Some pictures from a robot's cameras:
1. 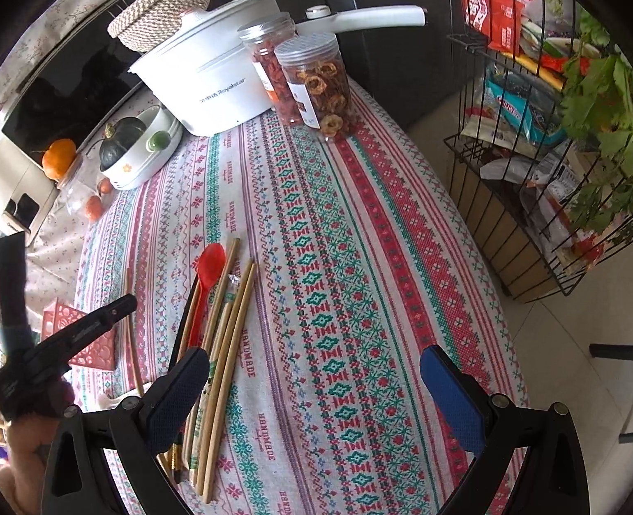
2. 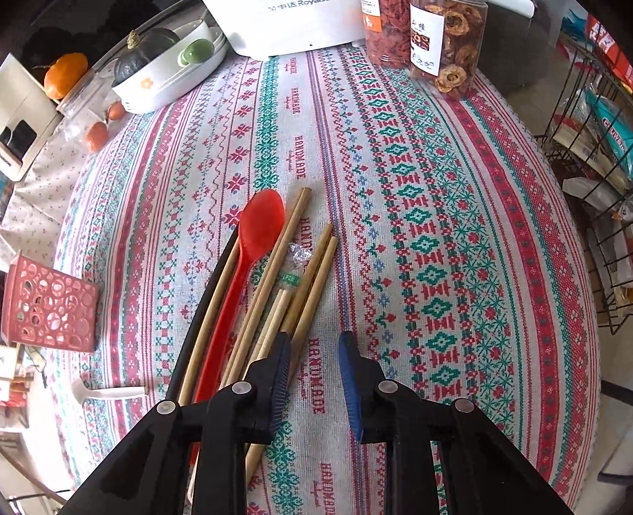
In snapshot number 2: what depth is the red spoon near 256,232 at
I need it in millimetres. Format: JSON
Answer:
{"estimate_mm": 142}
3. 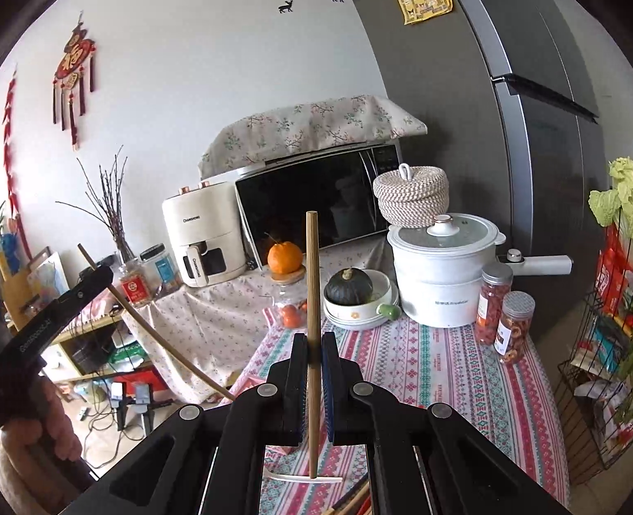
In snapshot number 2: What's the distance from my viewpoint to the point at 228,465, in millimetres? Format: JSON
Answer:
{"estimate_mm": 42}
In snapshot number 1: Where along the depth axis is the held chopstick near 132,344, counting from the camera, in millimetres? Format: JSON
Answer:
{"estimate_mm": 230}
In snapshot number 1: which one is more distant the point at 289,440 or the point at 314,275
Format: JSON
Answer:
{"estimate": "point at 314,275"}
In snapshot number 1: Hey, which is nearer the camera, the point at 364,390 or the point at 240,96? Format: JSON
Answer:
{"estimate": "point at 364,390"}
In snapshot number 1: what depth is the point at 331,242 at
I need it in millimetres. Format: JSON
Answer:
{"estimate_mm": 212}
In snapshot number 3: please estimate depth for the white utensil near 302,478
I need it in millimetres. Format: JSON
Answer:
{"estimate_mm": 246}
